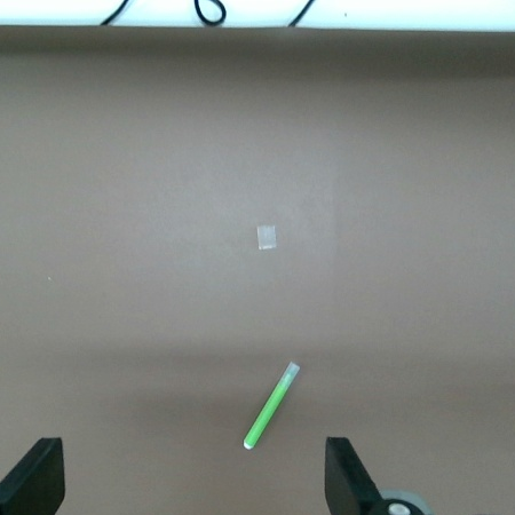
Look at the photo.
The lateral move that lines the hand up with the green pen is 2.8 inches to the right.
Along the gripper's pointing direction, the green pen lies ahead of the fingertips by 16.4 inches.
